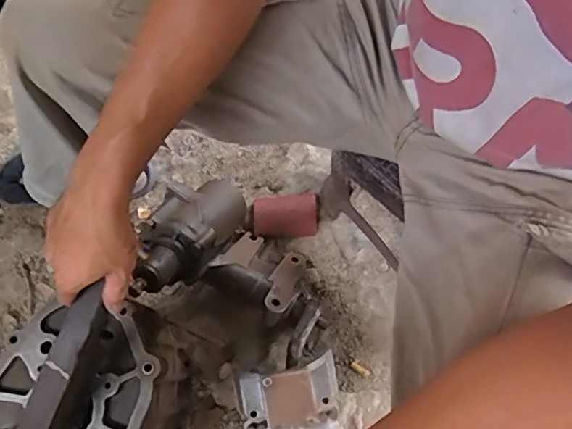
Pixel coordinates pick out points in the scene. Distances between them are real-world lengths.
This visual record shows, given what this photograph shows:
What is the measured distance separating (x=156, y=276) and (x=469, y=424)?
0.464 m

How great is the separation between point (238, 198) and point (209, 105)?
0.328m

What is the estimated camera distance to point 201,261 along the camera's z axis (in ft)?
2.354

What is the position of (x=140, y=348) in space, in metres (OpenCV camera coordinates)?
(-0.153, 0.141, 0.554)

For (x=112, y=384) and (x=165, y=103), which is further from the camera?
(x=112, y=384)

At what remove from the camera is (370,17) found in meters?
0.461

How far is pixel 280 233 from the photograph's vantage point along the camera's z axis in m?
0.833

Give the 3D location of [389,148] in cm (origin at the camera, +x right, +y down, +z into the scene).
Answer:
(10.7, -6.9, 54.5)

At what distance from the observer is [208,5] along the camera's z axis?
1.261 feet

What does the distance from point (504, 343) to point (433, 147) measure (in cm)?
19.2

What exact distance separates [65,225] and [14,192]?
0.466m

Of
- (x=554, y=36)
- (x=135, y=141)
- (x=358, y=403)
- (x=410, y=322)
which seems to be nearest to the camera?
(x=554, y=36)

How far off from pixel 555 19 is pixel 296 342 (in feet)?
1.731

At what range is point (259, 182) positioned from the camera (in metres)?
0.873

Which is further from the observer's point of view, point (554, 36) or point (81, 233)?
point (81, 233)

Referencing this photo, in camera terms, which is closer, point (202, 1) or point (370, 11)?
point (202, 1)

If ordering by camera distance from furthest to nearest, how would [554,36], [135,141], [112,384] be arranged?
1. [112,384]
2. [135,141]
3. [554,36]

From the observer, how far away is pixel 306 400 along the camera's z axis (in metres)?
0.648

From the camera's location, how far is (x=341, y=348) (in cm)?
78.1

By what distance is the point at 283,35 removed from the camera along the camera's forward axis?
460mm

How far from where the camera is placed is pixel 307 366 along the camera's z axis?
658 mm

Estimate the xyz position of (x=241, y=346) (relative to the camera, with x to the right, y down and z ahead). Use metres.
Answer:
(-0.066, 0.197, 0.785)

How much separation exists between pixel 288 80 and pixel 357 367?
0.459 metres
